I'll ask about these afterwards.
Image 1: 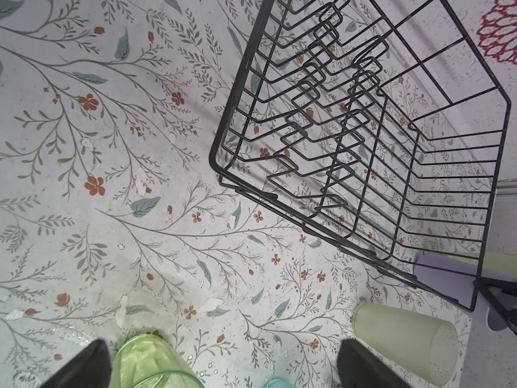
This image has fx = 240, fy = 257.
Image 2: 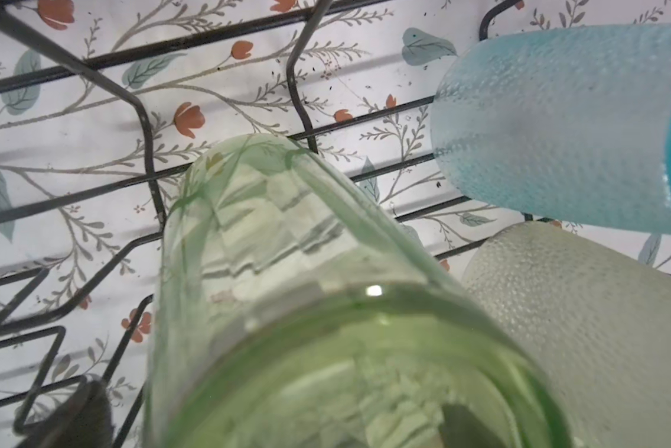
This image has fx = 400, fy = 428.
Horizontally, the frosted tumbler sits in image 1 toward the right.
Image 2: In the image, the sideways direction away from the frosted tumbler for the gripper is left.
